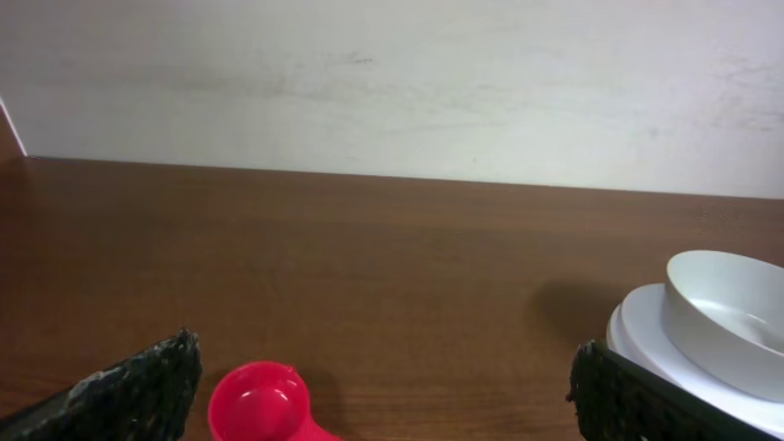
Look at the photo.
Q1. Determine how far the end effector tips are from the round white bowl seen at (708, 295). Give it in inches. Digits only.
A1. 13.8

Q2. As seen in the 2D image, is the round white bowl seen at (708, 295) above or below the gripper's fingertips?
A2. above

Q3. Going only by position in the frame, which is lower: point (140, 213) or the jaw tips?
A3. the jaw tips

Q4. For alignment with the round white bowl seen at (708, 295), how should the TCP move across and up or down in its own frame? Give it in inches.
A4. 10.3 right, then 5.0 down

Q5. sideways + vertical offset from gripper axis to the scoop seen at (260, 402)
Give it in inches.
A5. 3.4 left, then 5.8 down

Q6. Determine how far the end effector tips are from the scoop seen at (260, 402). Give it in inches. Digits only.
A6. 8.0

